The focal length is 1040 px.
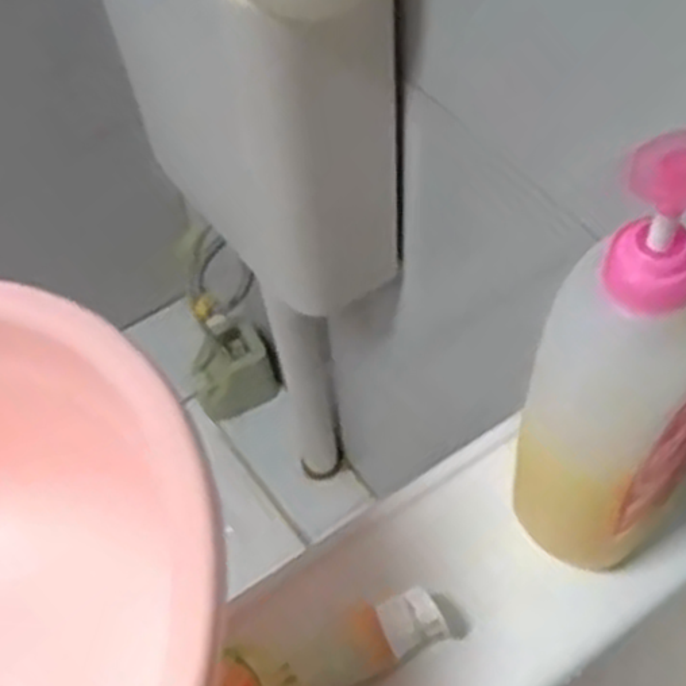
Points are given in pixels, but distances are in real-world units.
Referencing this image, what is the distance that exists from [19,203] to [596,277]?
1.397 m

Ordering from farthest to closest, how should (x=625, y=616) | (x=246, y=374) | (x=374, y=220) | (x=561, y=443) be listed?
1. (x=246, y=374)
2. (x=374, y=220)
3. (x=625, y=616)
4. (x=561, y=443)

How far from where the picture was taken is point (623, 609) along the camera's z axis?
50.0cm

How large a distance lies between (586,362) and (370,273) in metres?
0.616

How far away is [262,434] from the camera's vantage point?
1.576m

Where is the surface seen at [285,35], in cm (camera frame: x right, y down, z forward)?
(-4.2, -22.7, 78.0)

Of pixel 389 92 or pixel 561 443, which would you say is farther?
pixel 389 92

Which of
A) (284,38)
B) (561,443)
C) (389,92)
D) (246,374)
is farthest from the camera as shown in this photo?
(246,374)

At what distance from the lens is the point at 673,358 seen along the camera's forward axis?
0.402 m

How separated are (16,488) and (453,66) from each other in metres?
0.525

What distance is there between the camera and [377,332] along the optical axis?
3.549 feet

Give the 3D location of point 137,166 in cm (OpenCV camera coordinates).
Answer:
(-31.1, -26.6, 160.3)

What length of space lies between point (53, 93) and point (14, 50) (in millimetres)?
83

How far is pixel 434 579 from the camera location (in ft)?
1.684

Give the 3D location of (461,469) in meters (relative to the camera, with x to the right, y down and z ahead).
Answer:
(0.063, 0.067, 0.552)

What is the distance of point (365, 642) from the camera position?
477 millimetres

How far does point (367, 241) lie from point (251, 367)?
0.628 meters

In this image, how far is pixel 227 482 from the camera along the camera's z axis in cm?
162.8

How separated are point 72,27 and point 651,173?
4.077 ft

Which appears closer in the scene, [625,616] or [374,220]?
[625,616]

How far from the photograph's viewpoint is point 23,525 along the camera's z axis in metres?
0.520

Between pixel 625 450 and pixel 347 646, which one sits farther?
pixel 347 646

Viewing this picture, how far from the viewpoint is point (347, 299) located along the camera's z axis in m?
1.041
